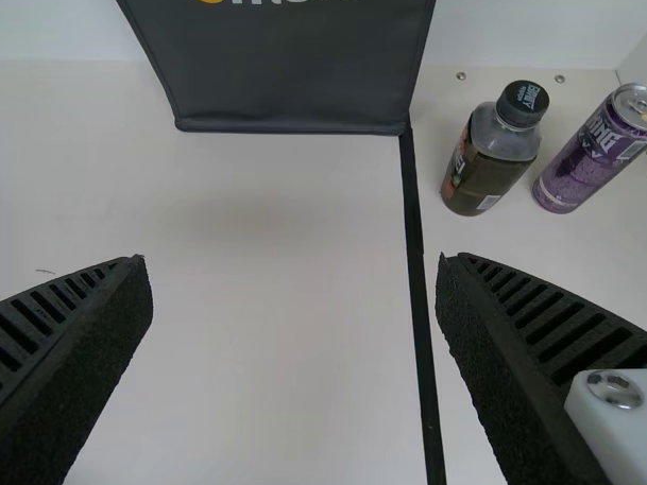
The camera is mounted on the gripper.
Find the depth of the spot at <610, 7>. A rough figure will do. 53 centimeters
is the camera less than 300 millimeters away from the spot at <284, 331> No
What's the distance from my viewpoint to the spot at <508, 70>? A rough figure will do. 60 centimeters
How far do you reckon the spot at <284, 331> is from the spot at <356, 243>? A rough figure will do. 13 centimeters
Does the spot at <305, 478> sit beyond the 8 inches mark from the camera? Yes
